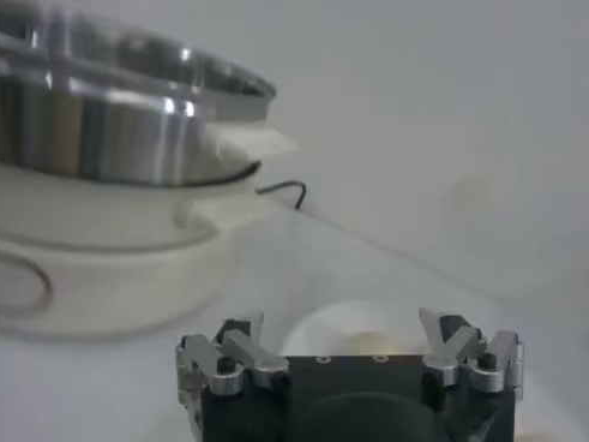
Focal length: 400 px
Pixel (467, 189) lies at roughly 0.570 metres from the camera.
Going straight from pixel (467, 189) to pixel (338, 181) covers 0.207 metres.
From pixel (424, 225) to pixel (284, 31) it is 0.386 metres.
Pixel (91, 350) sits 0.311 metres from the camera.
The estimated depth of pixel (338, 181) from the camera is 0.668 metres.
The distance between the camera and pixel (389, 34) comes out to 0.575 metres.
Pixel (424, 225) appears at a camera distance of 0.614 metres.
